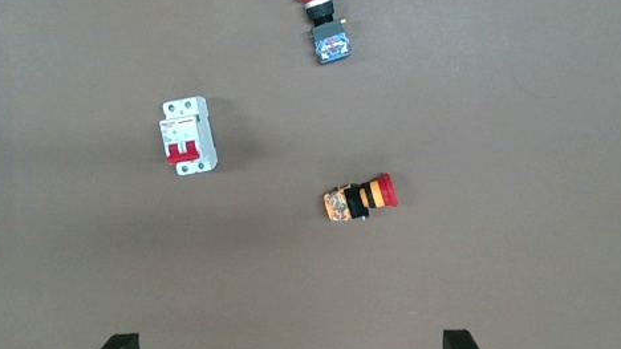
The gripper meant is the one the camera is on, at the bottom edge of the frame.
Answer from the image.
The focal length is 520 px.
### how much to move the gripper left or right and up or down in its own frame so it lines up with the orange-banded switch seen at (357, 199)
right: 4.9 centimeters, down: 3.6 centimeters

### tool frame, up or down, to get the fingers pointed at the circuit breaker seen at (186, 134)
up

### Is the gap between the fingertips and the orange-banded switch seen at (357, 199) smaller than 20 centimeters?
no

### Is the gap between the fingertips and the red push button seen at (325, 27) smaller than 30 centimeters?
no

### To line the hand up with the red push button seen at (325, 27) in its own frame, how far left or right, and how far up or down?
right: 1.5 centimeters, up: 14.6 centimeters

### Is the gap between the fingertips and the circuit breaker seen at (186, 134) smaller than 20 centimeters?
no

